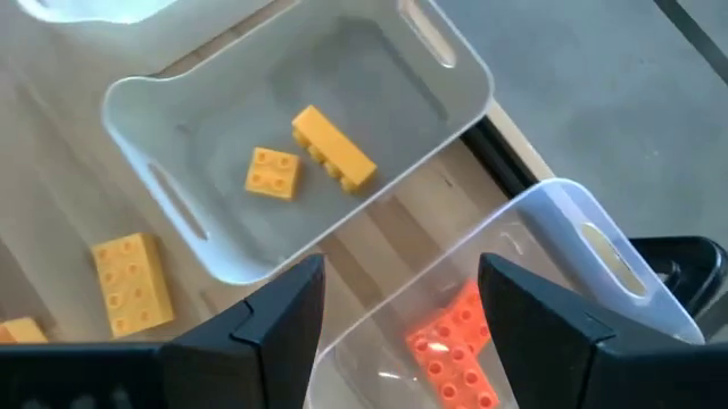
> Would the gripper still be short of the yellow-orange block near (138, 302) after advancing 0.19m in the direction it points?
no
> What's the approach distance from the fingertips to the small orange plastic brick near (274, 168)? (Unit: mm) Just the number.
156
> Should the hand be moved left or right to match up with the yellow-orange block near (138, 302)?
left
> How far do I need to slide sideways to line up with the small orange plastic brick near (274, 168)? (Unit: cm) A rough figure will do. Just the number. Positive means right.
-8
